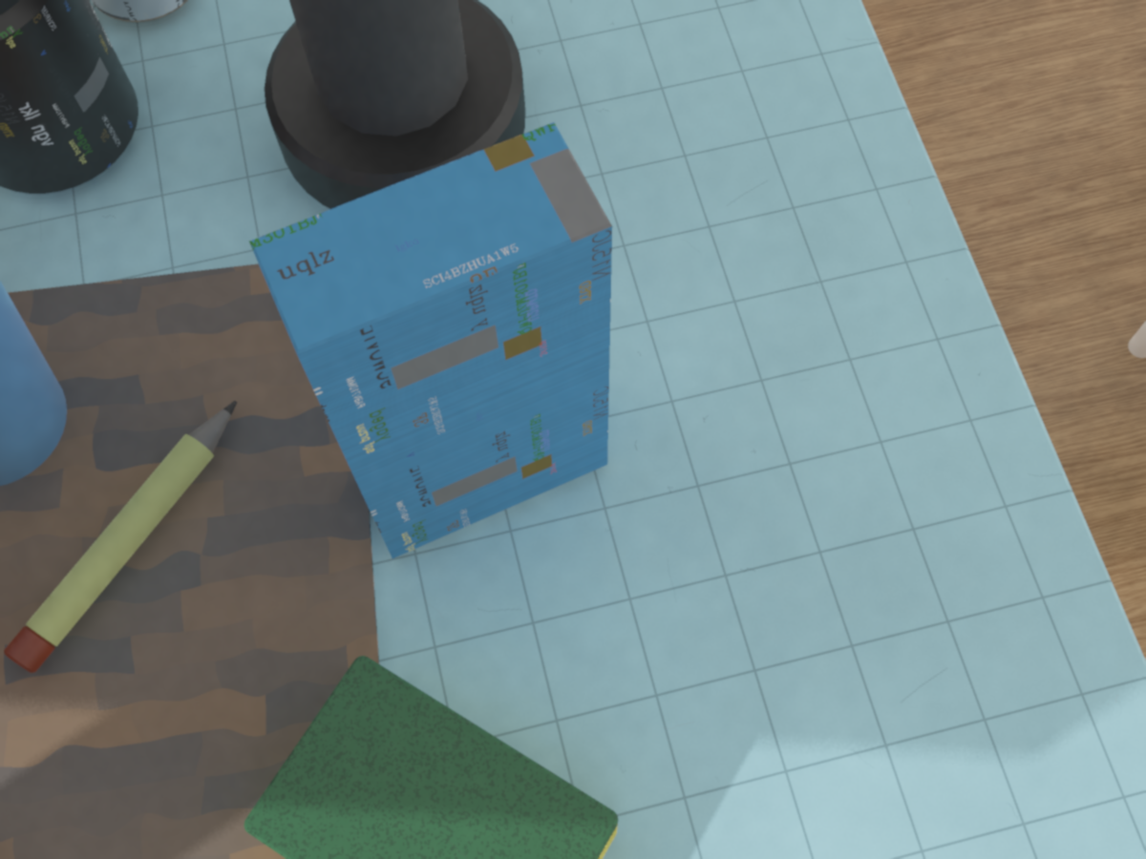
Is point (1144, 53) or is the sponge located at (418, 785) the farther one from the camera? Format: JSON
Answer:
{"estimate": "point (1144, 53)"}
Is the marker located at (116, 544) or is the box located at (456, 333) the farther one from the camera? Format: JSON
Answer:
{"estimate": "marker"}
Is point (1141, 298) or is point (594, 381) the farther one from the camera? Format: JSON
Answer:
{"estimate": "point (1141, 298)"}
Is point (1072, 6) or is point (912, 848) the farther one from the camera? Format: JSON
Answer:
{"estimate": "point (1072, 6)"}
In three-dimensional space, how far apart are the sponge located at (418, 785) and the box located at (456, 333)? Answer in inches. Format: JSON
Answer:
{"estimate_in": 6.3}
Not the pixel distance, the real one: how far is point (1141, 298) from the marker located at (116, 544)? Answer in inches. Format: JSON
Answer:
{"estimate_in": 55.6}
